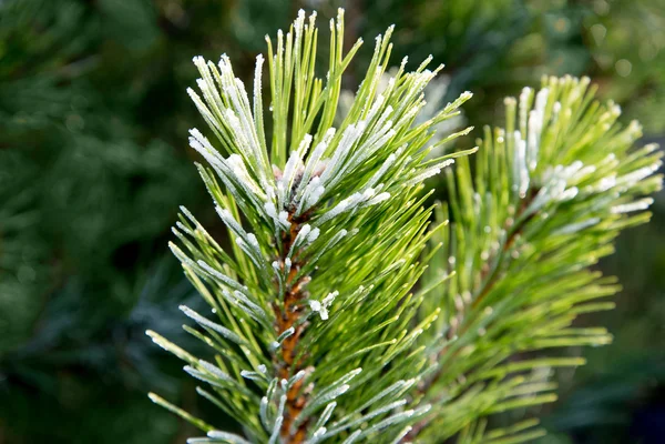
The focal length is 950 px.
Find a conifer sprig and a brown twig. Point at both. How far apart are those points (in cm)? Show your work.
Conifer sprig: pixel (528, 253), depth: about 34.7 cm
Brown twig: pixel (290, 343), depth: about 30.6 cm
Gap across the image: about 9.0 cm
Depth gap = 34.7 - 30.6 = 4.1 cm
Total distance = sqrt(gap across the image^2 + depth gap^2) = sqrt(9.0^2 + 4.1^2) = 9.9 cm
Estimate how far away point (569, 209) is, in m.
0.346
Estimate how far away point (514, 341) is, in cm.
34.9
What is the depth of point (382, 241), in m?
0.290
